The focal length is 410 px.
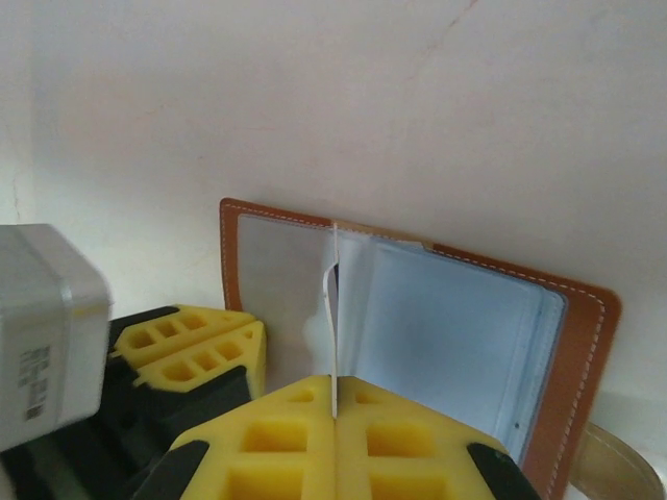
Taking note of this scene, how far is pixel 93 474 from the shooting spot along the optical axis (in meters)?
0.113

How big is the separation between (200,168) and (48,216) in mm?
181

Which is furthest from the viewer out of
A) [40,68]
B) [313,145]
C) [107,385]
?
[40,68]

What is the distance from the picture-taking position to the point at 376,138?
15.8 centimetres

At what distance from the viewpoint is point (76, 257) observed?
99 millimetres

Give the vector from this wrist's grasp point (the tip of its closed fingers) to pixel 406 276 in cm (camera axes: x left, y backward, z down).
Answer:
(-2.6, -5.7, -2.4)

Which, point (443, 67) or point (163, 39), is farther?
point (163, 39)

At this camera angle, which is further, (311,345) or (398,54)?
(311,345)

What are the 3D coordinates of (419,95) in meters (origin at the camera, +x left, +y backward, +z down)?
(-0.032, -0.147, -0.056)

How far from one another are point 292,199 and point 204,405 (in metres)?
0.091

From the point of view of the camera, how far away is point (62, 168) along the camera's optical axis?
29.3 cm

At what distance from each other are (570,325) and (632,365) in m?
0.020

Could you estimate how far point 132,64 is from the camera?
0.767ft

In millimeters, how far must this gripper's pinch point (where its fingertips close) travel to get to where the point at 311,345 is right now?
89

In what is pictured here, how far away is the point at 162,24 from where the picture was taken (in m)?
0.217

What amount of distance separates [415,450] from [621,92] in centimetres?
11.4

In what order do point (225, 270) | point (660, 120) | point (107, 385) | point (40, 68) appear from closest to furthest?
point (660, 120) → point (107, 385) → point (225, 270) → point (40, 68)

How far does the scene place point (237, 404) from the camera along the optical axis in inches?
6.16

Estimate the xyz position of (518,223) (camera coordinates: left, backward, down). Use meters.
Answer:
(-0.061, -0.134, -0.009)

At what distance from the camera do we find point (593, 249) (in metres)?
0.123

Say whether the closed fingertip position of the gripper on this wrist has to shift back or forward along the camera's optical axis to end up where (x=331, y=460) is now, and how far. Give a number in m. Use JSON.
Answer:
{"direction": "back", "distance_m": 0.034}

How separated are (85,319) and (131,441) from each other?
0.055m

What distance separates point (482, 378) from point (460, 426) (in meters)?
0.082

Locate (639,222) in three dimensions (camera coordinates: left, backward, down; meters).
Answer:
(-0.088, -0.116, -0.008)

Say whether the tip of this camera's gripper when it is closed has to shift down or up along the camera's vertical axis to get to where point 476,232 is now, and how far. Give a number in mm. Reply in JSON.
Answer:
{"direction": "up", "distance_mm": 40}

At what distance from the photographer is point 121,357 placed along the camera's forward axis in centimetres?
14.7
